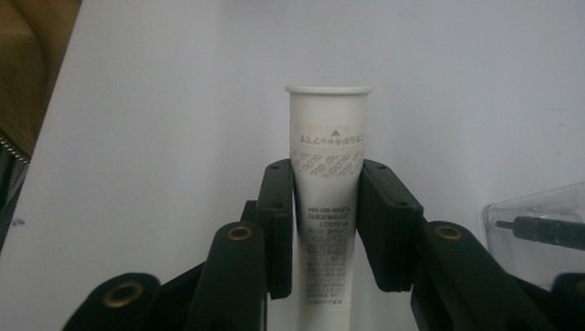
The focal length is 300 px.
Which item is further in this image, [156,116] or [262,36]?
[262,36]

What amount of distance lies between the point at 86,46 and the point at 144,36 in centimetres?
3.2

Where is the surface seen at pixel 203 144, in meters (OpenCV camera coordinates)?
(-0.047, -0.011, 0.158)

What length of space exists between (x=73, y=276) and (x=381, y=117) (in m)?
0.174

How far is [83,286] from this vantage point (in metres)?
0.133

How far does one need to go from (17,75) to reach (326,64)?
176 millimetres

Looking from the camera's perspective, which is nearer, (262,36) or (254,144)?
(254,144)

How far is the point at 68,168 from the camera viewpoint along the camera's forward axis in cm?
14.8

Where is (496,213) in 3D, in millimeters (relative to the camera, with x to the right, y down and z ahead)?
(108, 26, 159)

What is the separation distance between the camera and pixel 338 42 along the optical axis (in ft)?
0.612

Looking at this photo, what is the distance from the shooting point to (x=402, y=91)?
181mm

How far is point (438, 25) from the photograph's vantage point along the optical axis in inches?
7.86

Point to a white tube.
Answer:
(329, 192)

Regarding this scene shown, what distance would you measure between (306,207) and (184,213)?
9.1 cm

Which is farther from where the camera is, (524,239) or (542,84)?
(542,84)

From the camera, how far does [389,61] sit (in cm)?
18.6

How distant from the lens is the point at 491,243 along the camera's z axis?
6.10 inches

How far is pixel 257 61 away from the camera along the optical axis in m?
0.176
